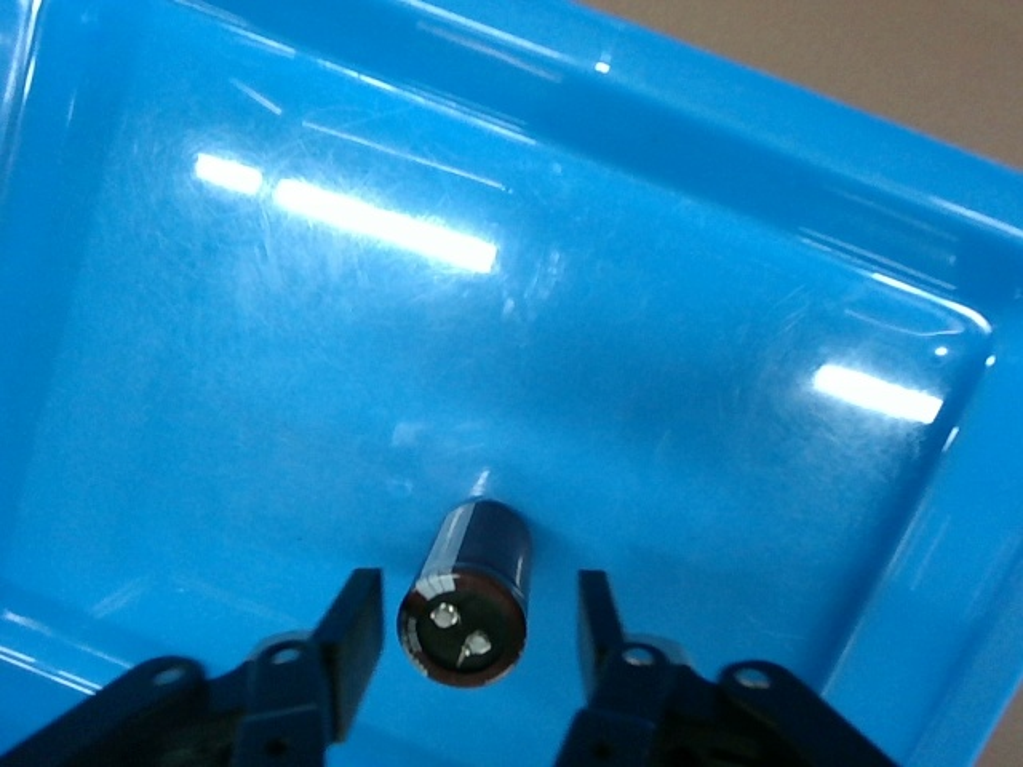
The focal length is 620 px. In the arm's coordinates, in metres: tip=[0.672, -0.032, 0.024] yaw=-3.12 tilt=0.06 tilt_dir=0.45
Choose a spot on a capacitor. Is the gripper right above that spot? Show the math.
Capacitor: at (465, 593)
Going straight down, the gripper lands at: (477, 624)
Gap right in the picture ≈ 0.001 m
Gap up in the picture ≈ 0.021 m
Picture right, in the arm's axes = (cos(yaw), sin(yaw)) = (cos(-3.12), sin(-3.12)) = (-1.000, -0.022)
Picture up, in the arm's axes = (-sin(yaw), cos(yaw)) = (0.022, -1.000)
Move = gap right × picture right + gap up × picture up = 0.001 × (-1.000, -0.022) + 0.021 × (0.022, -1.000) = (-0.001, -0.021) m
Target = tip + move = (0.672, -0.032) + (-0.001, -0.021) = (0.671, -0.053) m
Distance to move = √((-0.001)² + (-0.021)²) = 0.021 m
Lined up (within 0.02 m)? 0.021 ≥ 0.02, so no
